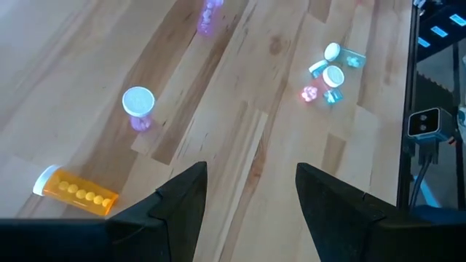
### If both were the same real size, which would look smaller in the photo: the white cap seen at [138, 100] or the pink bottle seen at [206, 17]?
The pink bottle.

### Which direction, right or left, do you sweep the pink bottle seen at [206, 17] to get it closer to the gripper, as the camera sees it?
Right.

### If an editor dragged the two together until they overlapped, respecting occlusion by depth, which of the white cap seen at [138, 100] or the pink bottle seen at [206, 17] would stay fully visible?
The white cap.

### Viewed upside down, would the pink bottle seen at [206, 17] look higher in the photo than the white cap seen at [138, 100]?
No.

